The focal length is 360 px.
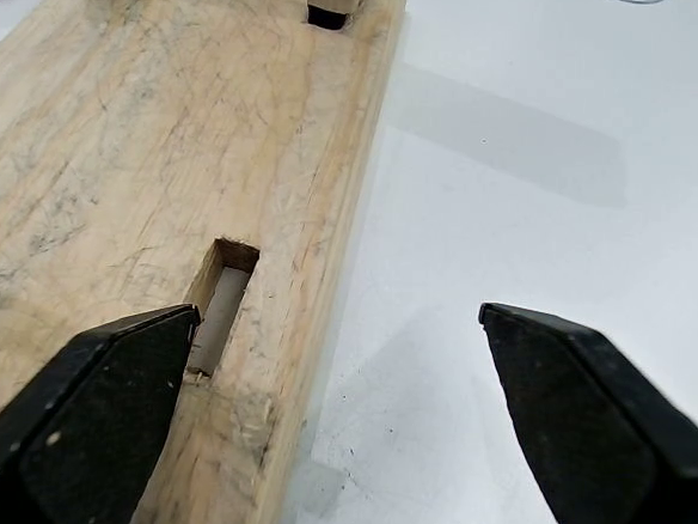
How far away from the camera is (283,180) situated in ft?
0.397

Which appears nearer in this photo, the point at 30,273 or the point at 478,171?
the point at 30,273

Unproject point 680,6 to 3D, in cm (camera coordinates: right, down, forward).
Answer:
(18.3, -14.1, 20.9)

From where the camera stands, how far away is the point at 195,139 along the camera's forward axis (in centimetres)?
12.7

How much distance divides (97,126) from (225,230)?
63mm

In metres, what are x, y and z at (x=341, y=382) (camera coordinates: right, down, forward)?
(-0.002, 0.037, 0.110)

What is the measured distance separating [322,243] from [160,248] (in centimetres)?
4.8

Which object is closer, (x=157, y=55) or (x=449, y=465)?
(x=449, y=465)

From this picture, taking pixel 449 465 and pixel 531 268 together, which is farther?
pixel 531 268

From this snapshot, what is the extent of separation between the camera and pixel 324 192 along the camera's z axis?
12.0cm

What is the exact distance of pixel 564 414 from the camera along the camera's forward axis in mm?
64

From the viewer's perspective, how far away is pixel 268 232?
11.1 centimetres

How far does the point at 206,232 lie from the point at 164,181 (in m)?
0.025

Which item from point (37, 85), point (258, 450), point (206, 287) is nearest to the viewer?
point (258, 450)

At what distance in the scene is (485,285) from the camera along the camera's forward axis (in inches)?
5.03

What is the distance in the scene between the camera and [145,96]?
0.442 feet

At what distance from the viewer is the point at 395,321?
0.392 feet

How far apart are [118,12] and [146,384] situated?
6.32 inches

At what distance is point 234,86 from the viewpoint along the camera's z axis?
0.140m

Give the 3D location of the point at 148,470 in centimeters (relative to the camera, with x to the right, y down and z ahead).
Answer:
(-4.1, 4.2, 7.0)

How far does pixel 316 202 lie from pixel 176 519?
9.0 centimetres

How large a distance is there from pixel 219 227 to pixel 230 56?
0.252 ft

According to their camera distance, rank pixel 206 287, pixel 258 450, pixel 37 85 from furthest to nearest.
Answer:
pixel 37 85 > pixel 206 287 > pixel 258 450
